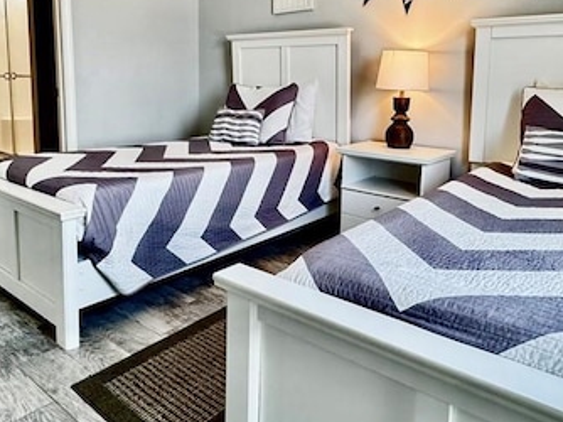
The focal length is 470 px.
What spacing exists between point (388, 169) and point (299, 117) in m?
0.66

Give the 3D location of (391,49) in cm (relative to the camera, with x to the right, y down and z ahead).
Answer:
(67, -98, 278)

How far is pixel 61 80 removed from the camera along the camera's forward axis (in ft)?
10.2

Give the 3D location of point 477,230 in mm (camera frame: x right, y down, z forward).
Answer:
(557, 44, 1398)

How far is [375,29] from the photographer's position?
293 cm

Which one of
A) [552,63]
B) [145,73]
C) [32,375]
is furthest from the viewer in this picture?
[145,73]

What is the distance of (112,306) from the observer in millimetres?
2219

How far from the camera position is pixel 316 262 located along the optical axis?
1.19m

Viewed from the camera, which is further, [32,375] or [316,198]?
[316,198]

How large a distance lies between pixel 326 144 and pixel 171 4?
70.6 inches

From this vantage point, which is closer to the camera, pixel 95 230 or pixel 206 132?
pixel 95 230

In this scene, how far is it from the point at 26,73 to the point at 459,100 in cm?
392

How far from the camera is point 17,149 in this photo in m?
4.70

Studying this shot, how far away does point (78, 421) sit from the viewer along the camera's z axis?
60.2 inches

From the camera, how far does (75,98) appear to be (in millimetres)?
3170

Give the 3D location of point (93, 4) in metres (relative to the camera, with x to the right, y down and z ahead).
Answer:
(-1.33, -1.46, 3.12)

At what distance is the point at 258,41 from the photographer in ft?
11.1

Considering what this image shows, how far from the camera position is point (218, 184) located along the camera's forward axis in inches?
88.3

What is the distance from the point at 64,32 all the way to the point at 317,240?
218cm

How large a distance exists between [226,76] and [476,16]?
196 cm

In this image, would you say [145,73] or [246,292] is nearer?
[246,292]

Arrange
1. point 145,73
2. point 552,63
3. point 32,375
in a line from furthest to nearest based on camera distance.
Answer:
1. point 145,73
2. point 552,63
3. point 32,375

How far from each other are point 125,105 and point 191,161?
139 centimetres
